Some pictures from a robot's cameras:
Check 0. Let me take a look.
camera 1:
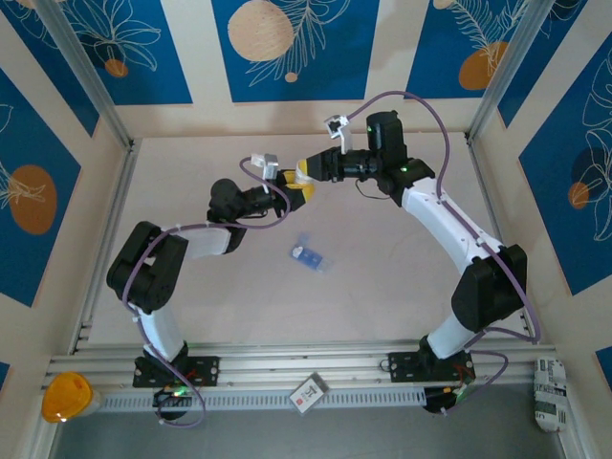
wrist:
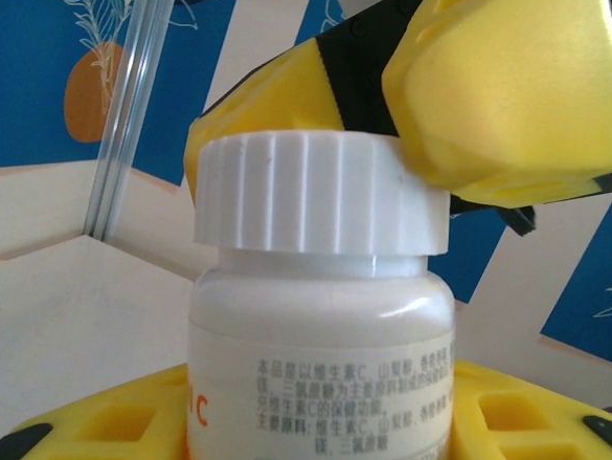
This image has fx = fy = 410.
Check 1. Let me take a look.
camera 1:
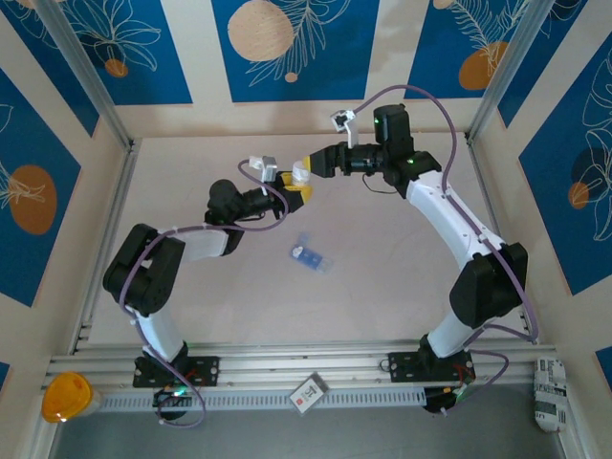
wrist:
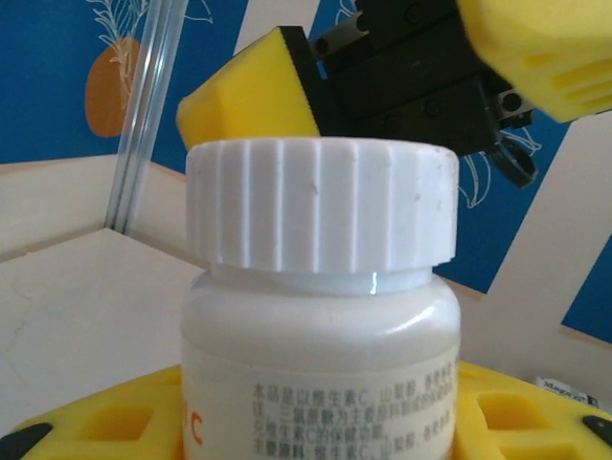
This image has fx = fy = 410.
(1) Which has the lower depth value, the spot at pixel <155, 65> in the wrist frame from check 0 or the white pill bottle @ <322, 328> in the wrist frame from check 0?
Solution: the white pill bottle @ <322, 328> in the wrist frame from check 0
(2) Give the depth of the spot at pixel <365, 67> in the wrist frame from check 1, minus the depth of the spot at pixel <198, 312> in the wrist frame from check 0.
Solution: 9.0 cm
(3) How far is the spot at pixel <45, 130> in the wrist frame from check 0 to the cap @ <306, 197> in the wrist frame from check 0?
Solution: approx. 63.4 cm
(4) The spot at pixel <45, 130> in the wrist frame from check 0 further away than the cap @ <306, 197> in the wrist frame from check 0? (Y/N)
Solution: Y
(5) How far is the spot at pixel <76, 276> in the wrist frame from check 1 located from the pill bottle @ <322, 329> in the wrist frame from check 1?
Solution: approx. 59.9 cm
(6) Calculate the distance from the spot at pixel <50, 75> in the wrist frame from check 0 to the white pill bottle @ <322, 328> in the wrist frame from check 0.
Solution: approx. 62.5 cm
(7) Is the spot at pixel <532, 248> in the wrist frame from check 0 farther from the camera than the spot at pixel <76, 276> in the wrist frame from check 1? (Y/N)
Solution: Y
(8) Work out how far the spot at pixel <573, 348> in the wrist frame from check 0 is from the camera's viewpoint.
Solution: approx. 66.0 cm
